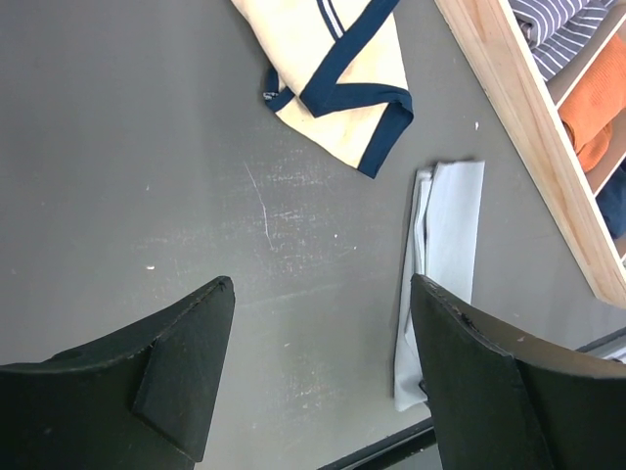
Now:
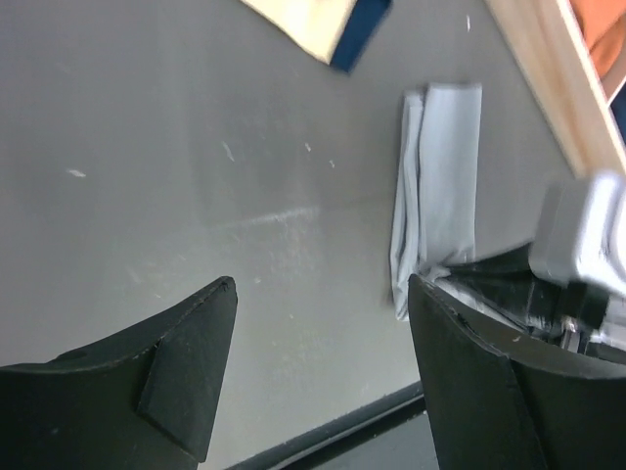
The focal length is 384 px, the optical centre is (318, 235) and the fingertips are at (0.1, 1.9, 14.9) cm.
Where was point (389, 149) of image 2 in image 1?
[401, 229]
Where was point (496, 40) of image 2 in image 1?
[500, 135]
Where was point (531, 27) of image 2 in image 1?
[531, 134]
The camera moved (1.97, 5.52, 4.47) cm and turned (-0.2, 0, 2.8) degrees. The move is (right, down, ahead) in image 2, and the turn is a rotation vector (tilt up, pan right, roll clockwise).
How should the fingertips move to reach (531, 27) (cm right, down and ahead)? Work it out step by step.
In image 1: (531, 134)
Lens distortion: small
Corrected for the turn = (531, 134) rotated by (0.2, 0, -2.8) degrees = (526, 122)
Parallax in y = 122 − 27 = 95 px
Pixels from centre = 122 − 235 = -113 px
Depth = (focal length × move down − pixels from centre × move ahead) / parallax = (384 × 5.52 − (-113) × 4.47) / 95 = (2119.68 − (-505.11)) / 95 = 2624.79 / 95 = 27.6 cm
Right of the camera ≈ 15.6 cm
Down from the camera ≈ -15.2 cm
From the fingertips = (right, down, depth) − fingertips = (15.6, -15.2, 27.6) − (0.1, 1.9, 14.9) = (15.5, -17.1, 12.7) cm
Would closing now pinch that exact spot? no
